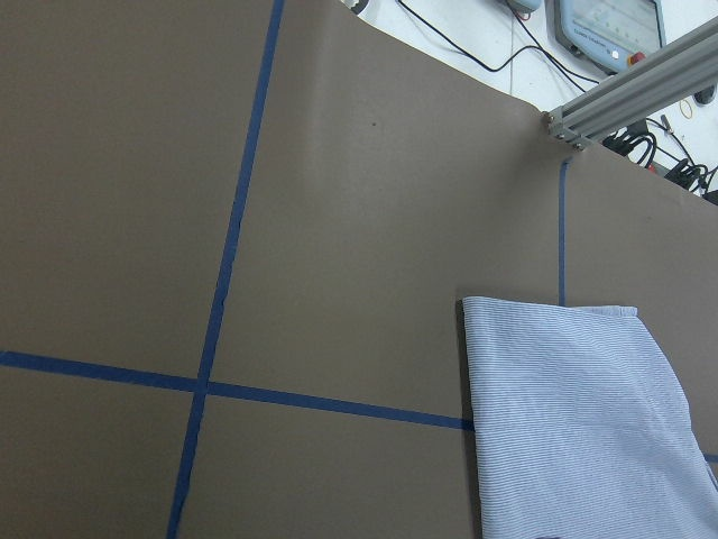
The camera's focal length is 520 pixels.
real distance the spot at (x=319, y=261) to the spot at (x=39, y=474): 262 mm.
real distance the spot at (x=336, y=38) to the spot at (x=3, y=431): 450 mm.
distance camera to the spot at (x=336, y=38): 539 mm.
camera-to-spot at (x=213, y=304) distance: 420 mm.
